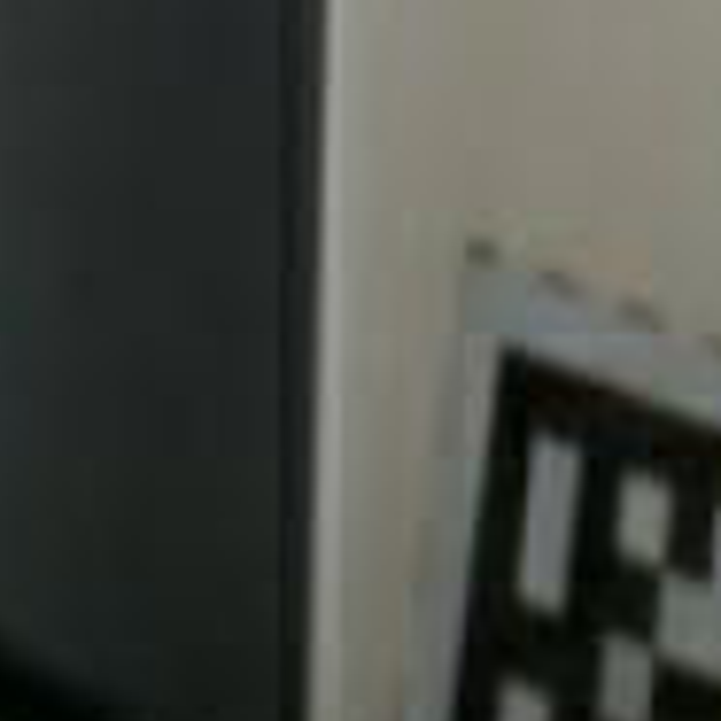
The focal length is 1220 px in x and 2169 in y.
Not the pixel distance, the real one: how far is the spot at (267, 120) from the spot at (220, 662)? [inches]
7.1 in
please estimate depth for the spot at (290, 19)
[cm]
20.9 cm
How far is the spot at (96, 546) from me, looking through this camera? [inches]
14.7 in
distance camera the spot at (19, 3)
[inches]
9.2 in
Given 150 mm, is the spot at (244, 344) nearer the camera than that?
no
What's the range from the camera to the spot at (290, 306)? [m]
0.260 m
